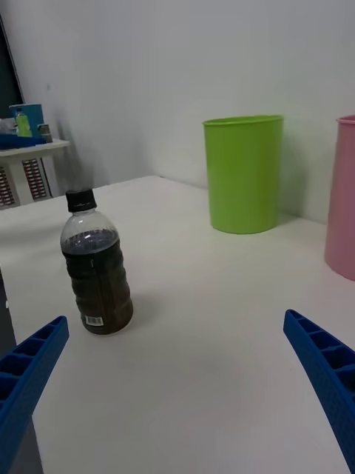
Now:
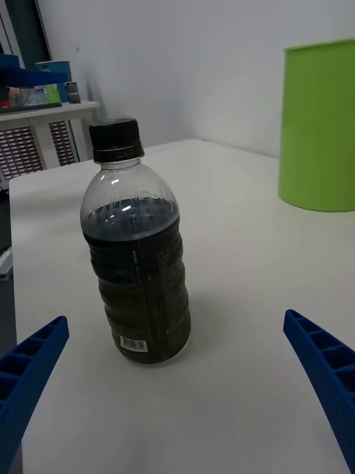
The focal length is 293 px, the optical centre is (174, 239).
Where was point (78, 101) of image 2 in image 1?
[50, 141]
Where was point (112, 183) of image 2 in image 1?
[79, 222]
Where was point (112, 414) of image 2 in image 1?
[81, 362]
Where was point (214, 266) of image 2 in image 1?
[154, 275]
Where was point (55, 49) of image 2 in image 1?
[27, 90]
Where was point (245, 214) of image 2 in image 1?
[182, 238]
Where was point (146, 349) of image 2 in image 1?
[102, 323]
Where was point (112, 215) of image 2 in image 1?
[79, 241]
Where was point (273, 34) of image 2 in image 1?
[204, 101]
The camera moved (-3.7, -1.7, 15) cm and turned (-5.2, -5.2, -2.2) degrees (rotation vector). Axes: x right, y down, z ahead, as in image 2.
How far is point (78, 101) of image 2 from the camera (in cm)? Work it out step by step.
In image 1: (50, 141)
Lens distortion: small
Corrected for the turn = (50, 141) rotated by (5.2, 5.2, 2.2) degrees = (81, 110)
Shift in y = 110 - 101 = 9 px, too small to triangulate
Depth ≈ 163.5 cm
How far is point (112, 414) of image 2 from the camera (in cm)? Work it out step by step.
In image 1: (81, 362)
Lens distortion: small
Corrected for the turn = (81, 362) rotated by (5.2, 5.2, 2.2) degrees = (108, 326)
Shift in y = 326 - 414 = -88 px
Pixels from centre = 326 - 239 = 87 px
Depth = (focal length × move down - pixels from centre × move ahead) / shift = (293 × (-1.7) - 87 × 15) / (-88) = (-498.1 - 1305) / (-88) = -1803.1 / (-88) = 20.5 cm
